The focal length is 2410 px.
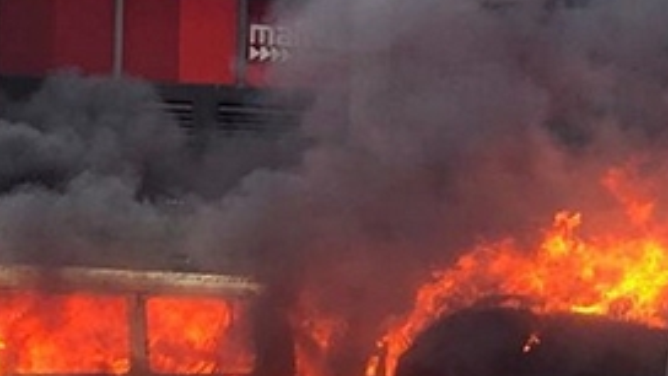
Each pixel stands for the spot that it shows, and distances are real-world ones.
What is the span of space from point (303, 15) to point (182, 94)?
591cm

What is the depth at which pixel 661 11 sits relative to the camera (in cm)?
1542

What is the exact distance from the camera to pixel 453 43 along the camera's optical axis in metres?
15.0

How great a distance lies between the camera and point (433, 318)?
47.0 feet

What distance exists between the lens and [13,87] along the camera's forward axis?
21.1m

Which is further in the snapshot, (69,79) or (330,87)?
(69,79)

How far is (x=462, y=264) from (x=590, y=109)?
51.2 inches

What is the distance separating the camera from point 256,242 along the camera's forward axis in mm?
14323

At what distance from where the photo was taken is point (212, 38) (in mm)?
22170

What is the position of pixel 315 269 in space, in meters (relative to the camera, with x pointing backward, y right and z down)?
(-14.31, -0.11, 0.48)

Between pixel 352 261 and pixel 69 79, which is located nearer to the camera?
pixel 352 261

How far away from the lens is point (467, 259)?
14600mm

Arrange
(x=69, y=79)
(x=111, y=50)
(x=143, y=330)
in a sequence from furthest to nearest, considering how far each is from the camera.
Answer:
(x=111, y=50), (x=69, y=79), (x=143, y=330)

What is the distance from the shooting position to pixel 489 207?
14.6 m

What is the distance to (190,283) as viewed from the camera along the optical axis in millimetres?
14092

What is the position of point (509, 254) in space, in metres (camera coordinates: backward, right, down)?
(-14.64, 1.07, 0.40)

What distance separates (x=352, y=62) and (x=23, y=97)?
5.80 meters

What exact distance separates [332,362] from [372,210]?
0.96 meters

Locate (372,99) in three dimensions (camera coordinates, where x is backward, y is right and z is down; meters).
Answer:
(-14.81, 0.23, -0.54)

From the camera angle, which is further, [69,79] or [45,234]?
[69,79]

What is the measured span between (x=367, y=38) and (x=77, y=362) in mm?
2968

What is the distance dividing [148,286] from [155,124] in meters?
2.53

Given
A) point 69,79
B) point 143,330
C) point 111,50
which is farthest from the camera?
point 111,50
